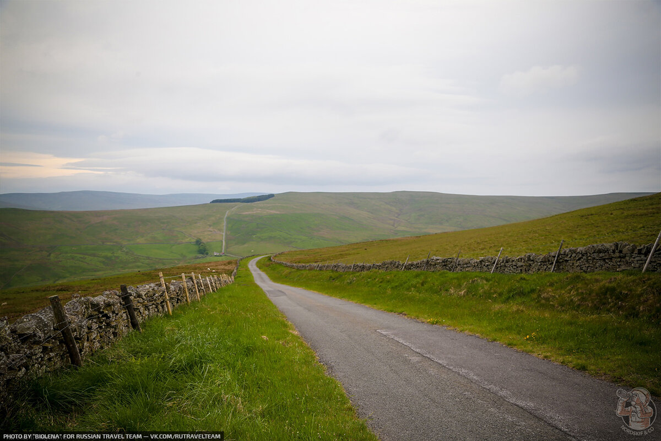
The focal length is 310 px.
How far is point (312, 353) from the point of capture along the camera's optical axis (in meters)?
9.96

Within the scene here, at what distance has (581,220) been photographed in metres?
44.5

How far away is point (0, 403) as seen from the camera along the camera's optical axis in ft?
16.6

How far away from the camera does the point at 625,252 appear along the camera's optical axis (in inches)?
534

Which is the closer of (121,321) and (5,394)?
(5,394)

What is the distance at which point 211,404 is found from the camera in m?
5.86

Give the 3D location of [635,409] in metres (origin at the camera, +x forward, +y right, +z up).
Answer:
(5.90, 5.75, -3.56)

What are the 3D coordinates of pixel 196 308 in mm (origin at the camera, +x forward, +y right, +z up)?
(14734, -6286, -4160)

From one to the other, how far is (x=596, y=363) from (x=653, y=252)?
7.47 meters

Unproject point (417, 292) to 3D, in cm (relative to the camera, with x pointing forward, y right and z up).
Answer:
(2038, 565, -471)

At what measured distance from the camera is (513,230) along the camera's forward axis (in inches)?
2062

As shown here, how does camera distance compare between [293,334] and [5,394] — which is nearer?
[5,394]

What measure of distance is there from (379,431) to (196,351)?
4585mm

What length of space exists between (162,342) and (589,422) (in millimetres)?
9485

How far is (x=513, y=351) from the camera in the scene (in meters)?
9.71

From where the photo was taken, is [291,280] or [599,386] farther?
[291,280]

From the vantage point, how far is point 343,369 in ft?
29.0

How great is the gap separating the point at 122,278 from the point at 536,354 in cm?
7358

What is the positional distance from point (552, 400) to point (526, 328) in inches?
218

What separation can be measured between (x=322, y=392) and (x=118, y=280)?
6660 centimetres

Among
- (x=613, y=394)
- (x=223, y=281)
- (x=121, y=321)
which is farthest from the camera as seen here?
(x=223, y=281)

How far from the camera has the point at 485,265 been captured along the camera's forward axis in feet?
65.5

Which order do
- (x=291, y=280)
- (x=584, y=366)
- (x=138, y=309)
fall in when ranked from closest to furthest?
(x=584, y=366)
(x=138, y=309)
(x=291, y=280)
